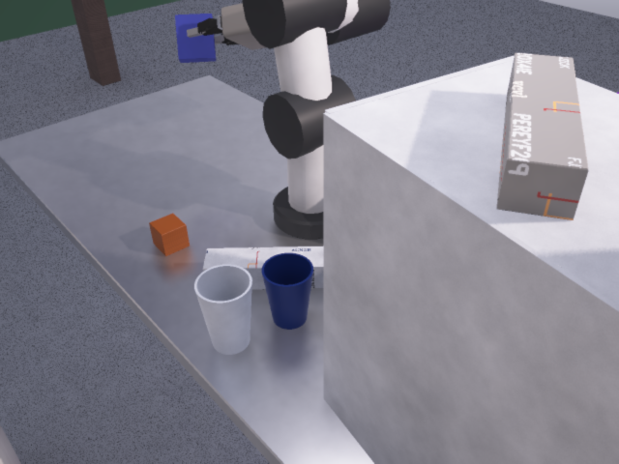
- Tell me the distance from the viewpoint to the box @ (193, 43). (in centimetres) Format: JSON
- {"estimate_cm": 106.6}
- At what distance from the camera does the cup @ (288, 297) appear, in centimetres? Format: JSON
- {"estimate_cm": 76.0}
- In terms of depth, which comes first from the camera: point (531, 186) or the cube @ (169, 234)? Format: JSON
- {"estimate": "point (531, 186)"}
